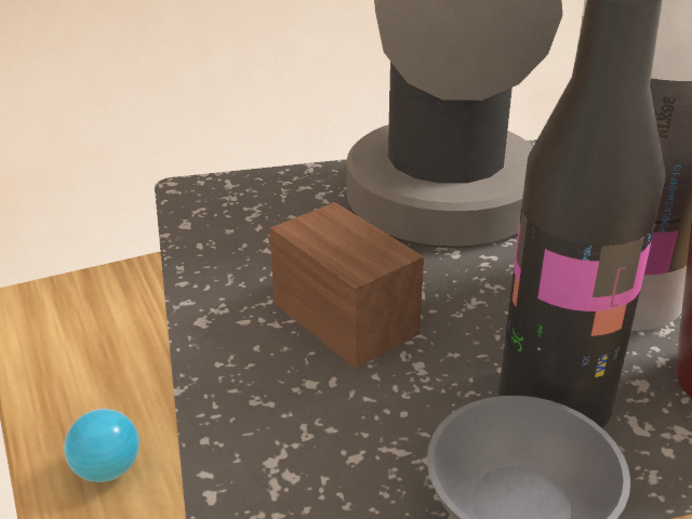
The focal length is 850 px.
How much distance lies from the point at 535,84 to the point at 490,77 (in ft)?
7.044

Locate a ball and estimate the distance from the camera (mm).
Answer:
(101, 446), 386 mm

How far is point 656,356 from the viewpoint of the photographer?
1.566ft

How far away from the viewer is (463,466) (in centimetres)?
39.6

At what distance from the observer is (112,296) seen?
20.86 inches

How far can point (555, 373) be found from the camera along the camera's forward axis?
40.3cm

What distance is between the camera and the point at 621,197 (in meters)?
0.348

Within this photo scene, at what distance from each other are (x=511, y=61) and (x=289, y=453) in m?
0.267

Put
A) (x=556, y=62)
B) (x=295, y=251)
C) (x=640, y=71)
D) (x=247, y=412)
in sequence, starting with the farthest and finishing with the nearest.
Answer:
(x=556, y=62) > (x=295, y=251) > (x=247, y=412) > (x=640, y=71)

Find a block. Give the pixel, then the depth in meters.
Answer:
(347,282), 0.445 meters

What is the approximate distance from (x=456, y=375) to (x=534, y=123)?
1.967 m

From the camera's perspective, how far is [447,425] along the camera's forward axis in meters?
0.391

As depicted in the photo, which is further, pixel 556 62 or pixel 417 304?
pixel 556 62

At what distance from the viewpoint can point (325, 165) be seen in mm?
677

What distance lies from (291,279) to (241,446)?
0.109 m

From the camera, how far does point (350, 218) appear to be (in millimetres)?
499

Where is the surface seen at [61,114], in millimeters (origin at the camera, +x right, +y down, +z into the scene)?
(-785, -401, 2379)

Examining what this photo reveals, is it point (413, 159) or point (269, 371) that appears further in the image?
point (413, 159)

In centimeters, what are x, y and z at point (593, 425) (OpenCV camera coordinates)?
(11.4, 7.7, 39.0)
